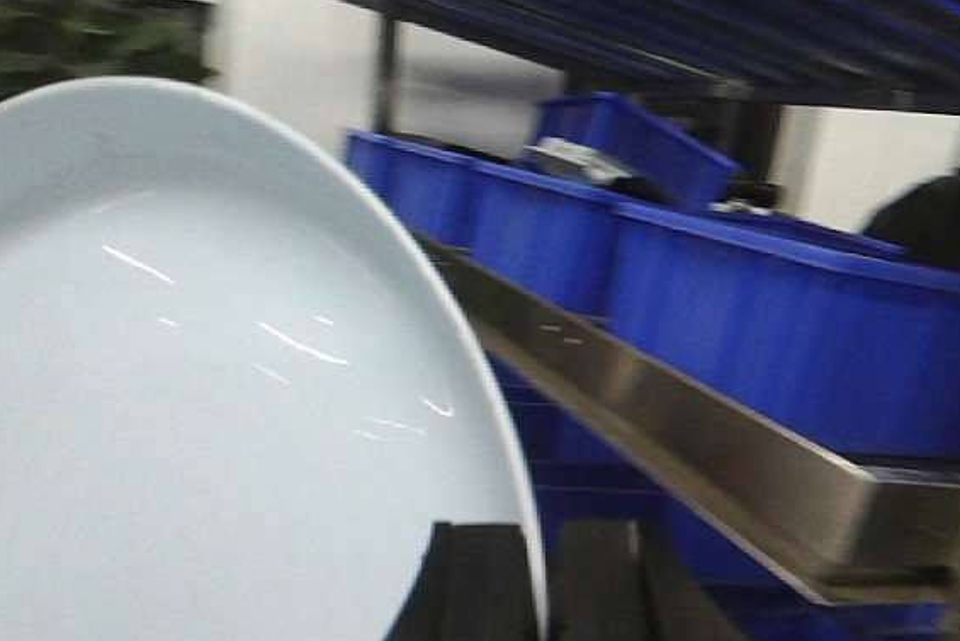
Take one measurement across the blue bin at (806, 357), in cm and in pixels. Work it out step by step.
True size ~ 15.1 cm
Opposite edges: (791, 427), (830, 251)
Size in the image = sqrt((830 - 791)**2 + (427 - 251)**2) = 180 px
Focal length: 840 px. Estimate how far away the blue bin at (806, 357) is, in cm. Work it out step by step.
Depth = focal length * true size / size in the image = 840 * 15.1 / 180 = 70.5 cm
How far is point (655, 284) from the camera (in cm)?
89.4
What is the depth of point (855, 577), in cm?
65.0
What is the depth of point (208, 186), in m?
0.170
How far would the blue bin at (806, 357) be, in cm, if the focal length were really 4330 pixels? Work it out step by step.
Depth = focal length * true size / size in the image = 4330 * 15.1 / 180 = 363.2 cm
